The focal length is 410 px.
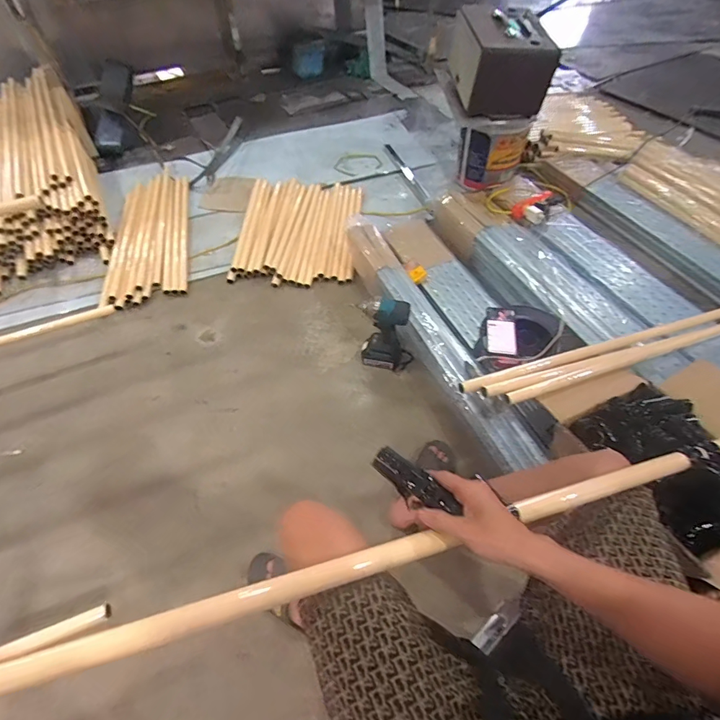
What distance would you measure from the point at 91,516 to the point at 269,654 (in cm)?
55.9

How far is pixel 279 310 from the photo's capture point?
141.2cm

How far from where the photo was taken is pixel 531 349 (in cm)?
107.6

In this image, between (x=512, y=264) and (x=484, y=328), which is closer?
(x=484, y=328)

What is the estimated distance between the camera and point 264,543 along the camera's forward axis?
0.946m

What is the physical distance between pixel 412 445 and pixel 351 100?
83.96 inches

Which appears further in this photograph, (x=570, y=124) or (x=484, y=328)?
(x=570, y=124)

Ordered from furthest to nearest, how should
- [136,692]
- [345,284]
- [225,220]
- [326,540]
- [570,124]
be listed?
[570,124], [225,220], [345,284], [136,692], [326,540]

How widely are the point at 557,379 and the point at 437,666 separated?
0.710m

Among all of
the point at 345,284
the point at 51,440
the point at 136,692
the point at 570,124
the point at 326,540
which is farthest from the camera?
the point at 570,124

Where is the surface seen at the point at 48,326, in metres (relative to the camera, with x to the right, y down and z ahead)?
(-1.001, -0.108, 1.319)

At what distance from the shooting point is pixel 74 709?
79.8 centimetres

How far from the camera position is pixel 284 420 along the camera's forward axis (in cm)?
113.8

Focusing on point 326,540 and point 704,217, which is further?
point 704,217

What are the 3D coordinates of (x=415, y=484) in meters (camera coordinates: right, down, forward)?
(0.067, 0.151, 0.499)

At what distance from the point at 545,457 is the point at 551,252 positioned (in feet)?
2.727

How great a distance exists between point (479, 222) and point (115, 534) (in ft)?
4.606

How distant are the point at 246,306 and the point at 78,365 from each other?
546 mm

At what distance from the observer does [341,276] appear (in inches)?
57.45

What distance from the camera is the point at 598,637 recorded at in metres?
0.456

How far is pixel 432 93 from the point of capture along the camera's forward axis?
2189mm

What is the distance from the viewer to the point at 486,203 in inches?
62.49

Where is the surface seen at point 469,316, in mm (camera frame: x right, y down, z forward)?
(336, -134, 1262)
